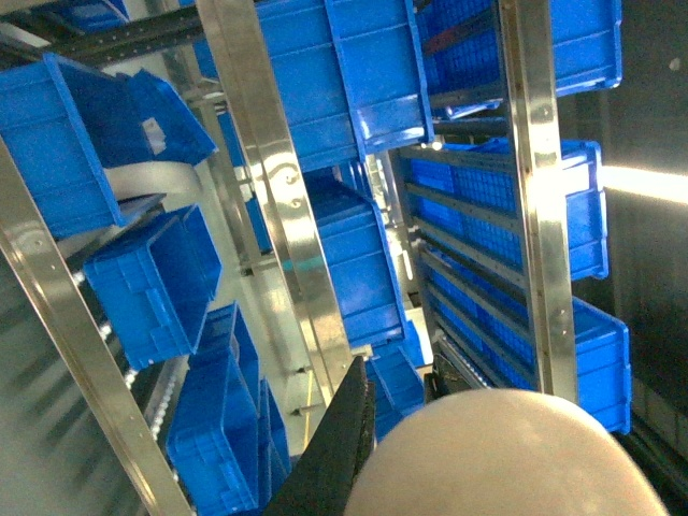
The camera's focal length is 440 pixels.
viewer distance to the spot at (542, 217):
965 mm
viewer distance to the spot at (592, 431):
73 mm
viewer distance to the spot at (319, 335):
1038 mm
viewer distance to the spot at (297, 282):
993 mm
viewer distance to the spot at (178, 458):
1216 mm
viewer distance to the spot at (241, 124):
858 mm
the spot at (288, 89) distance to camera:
897 mm
